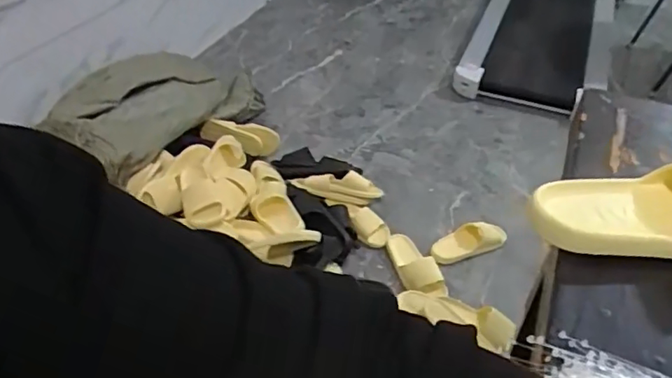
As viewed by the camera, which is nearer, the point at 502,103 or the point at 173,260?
the point at 173,260

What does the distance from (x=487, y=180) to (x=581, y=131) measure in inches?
59.70

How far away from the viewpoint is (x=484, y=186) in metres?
2.062

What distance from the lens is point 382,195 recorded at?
195.5cm

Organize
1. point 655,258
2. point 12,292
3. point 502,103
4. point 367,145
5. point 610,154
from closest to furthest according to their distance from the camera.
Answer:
point 12,292, point 655,258, point 610,154, point 367,145, point 502,103

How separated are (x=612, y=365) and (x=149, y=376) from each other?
28.3 cm

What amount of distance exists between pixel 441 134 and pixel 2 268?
2392mm

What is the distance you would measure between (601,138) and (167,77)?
1865 mm

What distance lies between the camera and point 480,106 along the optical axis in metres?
2.750

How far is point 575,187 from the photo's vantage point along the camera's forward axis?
510mm

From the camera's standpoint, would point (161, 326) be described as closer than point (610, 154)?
Yes

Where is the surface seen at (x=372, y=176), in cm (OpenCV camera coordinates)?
(13.9, -4.7, 213.9)

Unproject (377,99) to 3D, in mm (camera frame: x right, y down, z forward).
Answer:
(192, -410, 2549)

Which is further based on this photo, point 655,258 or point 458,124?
point 458,124

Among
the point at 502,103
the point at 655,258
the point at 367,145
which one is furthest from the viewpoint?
the point at 502,103

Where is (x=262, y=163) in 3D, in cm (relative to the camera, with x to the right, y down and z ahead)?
(-26.8, -9.3, 201.3)

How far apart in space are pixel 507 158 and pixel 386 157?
1.715ft

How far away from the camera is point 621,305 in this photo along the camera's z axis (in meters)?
0.418

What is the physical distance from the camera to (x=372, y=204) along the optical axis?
6.407 feet

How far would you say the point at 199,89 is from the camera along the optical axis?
220.1 cm

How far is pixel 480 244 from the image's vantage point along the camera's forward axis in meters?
1.836

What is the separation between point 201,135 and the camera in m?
2.082

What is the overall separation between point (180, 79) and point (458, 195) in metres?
1.158
